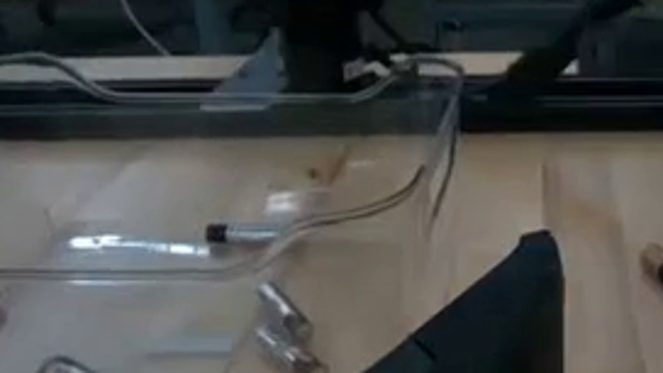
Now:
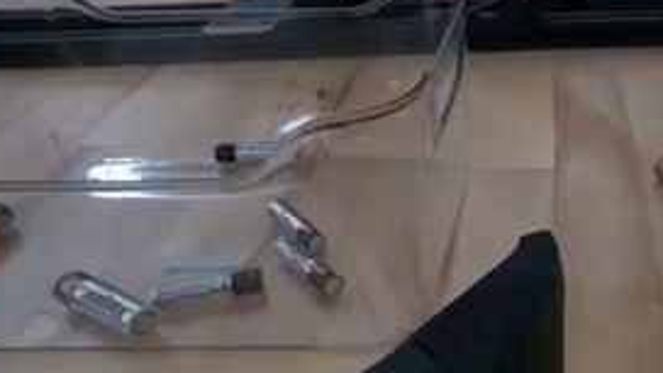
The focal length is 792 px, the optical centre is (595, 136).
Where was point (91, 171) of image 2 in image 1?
[80, 249]
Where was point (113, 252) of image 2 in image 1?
[99, 333]
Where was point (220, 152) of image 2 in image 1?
[211, 232]
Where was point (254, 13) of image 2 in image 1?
[251, 97]
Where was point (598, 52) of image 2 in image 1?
[587, 136]
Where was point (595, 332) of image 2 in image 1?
out of view
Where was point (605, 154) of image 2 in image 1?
[593, 241]
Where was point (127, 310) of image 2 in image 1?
out of view
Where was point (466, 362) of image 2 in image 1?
on the gripper
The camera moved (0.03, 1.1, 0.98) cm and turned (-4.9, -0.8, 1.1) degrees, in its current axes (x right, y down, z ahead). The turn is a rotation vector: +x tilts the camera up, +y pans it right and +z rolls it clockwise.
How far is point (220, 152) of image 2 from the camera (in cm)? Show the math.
In image 1: (211, 232)
Lens distortion: small
Corrected for the turn = (211, 232) rotated by (4.9, 0.8, -1.1) degrees = (228, 171)
Disparity in y = 171 - 152 = 19 px
Pixels from centre = 171 - 136 = 35 px
Depth = (focal length * move down - pixels from centre * move ahead) / disparity = (792 * 1.1 - 35 * 0.98) / 19 = (871.2 - 34.3) / 19 = 836.9 / 19 = 44.0 cm
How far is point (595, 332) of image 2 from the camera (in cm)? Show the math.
In image 1: out of view, so can't triangulate
Depth by eye: about 31.8 cm
